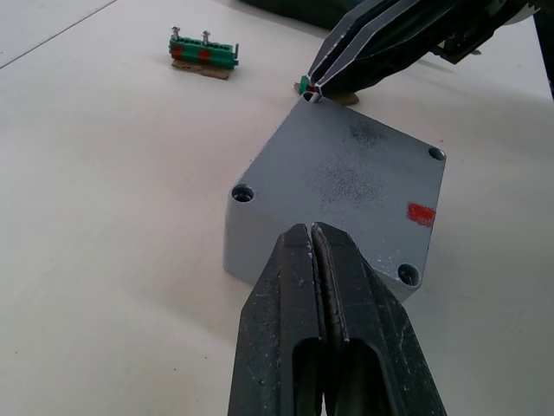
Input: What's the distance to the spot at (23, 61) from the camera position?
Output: 20.8 cm
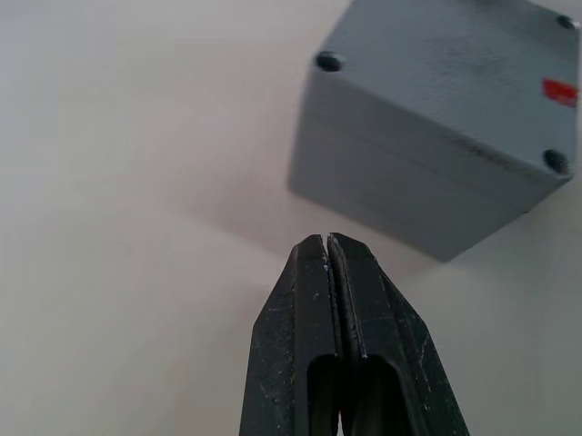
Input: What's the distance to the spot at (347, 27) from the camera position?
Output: 10.1 cm
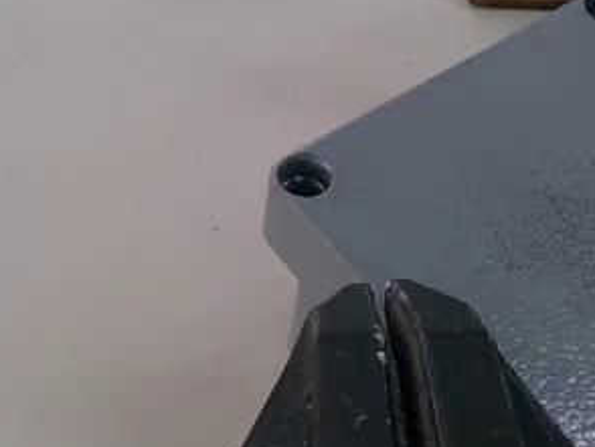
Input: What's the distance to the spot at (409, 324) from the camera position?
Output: 8.7 cm
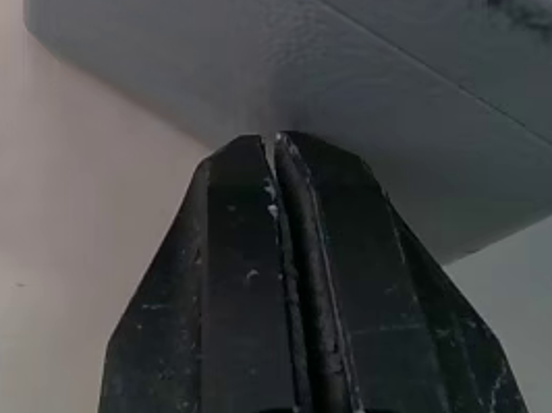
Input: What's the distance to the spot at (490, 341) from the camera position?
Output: 6.9 cm
